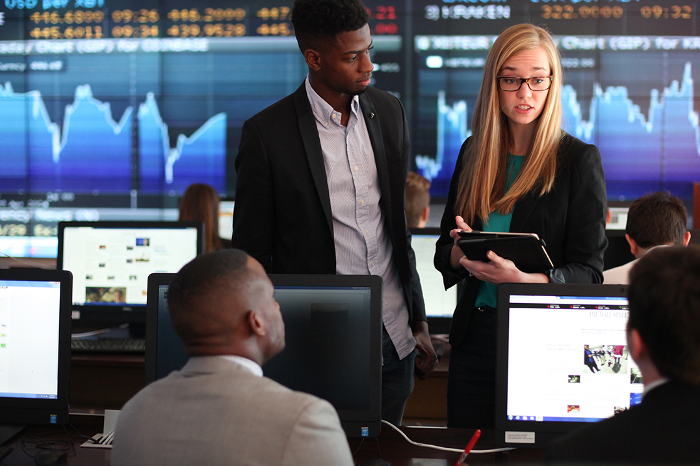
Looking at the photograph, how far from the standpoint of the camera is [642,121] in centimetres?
512

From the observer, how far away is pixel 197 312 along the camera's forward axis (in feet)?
3.64

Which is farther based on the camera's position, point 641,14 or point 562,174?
point 641,14

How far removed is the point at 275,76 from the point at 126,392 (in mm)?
3158

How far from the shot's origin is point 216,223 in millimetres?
3559

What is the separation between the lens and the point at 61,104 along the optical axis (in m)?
5.60

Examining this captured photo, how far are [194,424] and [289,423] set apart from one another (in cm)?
15

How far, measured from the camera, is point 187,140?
5503 millimetres

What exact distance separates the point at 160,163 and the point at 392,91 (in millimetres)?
1985

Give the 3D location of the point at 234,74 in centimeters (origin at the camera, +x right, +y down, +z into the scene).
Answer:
(-92, -127, 539)

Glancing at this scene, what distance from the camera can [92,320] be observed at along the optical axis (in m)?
3.05

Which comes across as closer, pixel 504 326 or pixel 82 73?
pixel 504 326

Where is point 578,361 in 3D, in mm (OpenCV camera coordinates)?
(491, 277, 1447)

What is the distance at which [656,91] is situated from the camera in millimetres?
5079

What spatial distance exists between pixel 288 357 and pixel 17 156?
16.6 feet

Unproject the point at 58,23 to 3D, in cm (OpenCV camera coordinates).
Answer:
(-239, -172, 554)

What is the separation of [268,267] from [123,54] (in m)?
4.25

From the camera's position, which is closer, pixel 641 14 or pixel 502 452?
pixel 502 452

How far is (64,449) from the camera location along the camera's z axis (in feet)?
5.49

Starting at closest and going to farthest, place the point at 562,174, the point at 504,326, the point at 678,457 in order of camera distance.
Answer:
the point at 678,457 < the point at 504,326 < the point at 562,174

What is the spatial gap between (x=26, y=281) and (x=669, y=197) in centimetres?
227

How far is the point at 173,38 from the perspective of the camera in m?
5.42

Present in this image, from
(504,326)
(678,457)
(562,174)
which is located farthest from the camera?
(562,174)
